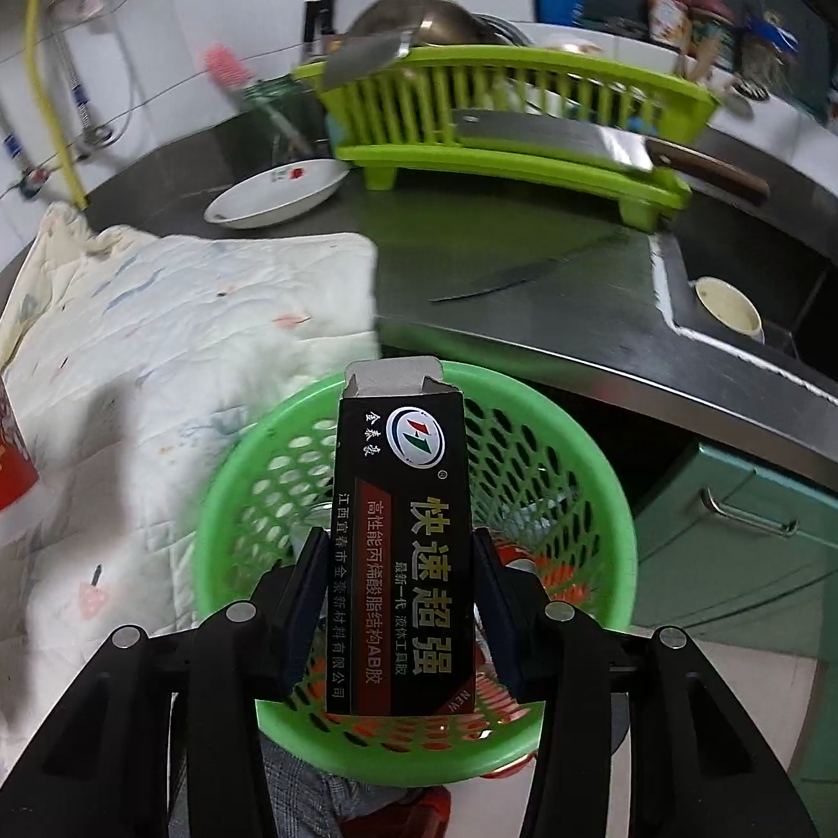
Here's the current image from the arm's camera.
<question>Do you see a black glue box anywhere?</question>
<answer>Yes.</answer>
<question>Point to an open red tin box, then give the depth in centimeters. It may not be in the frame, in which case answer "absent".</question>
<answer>absent</answer>
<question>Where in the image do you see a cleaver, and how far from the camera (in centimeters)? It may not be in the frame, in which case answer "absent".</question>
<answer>(552, 138), 26.2cm</answer>
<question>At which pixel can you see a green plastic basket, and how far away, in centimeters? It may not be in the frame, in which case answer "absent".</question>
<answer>(578, 465), 23.1cm</answer>
